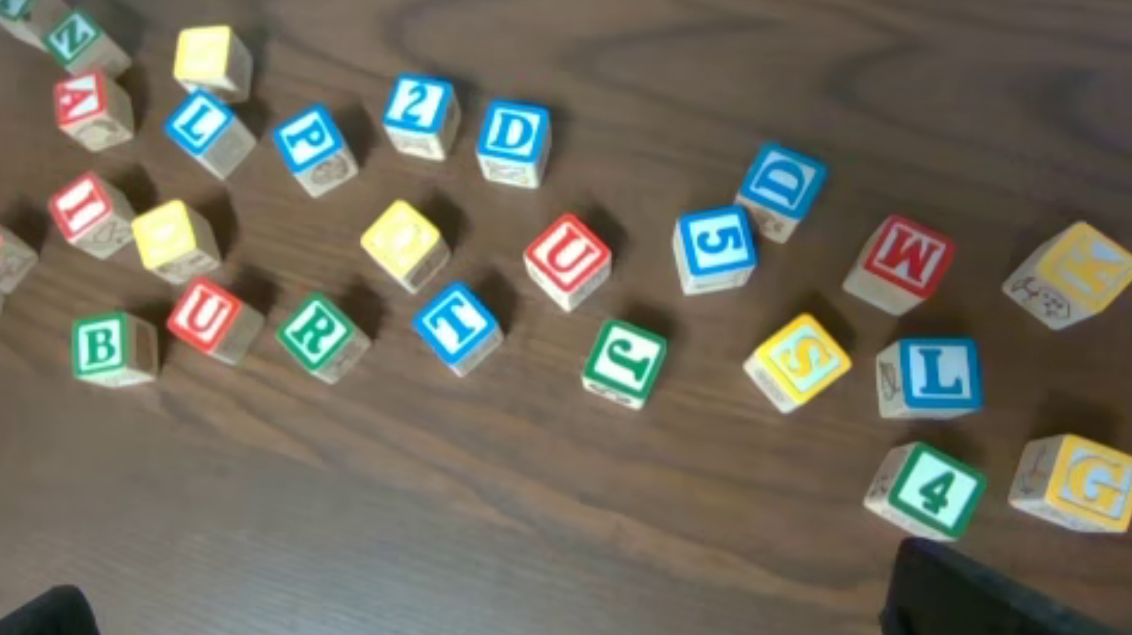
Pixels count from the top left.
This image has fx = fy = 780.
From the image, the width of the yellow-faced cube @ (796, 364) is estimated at 3.6 cm.
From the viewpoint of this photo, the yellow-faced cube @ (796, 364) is 33.2 cm away.
